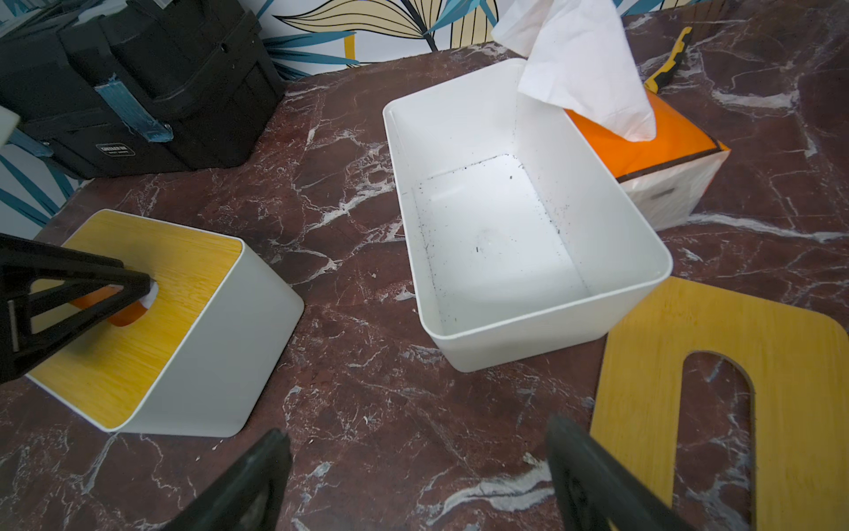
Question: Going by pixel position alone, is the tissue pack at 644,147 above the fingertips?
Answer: Yes

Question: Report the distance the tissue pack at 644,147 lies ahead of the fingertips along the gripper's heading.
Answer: Approximately 14.9 cm

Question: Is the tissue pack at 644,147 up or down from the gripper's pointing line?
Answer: Up

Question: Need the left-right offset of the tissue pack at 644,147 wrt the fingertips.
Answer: Right: 15.1 cm

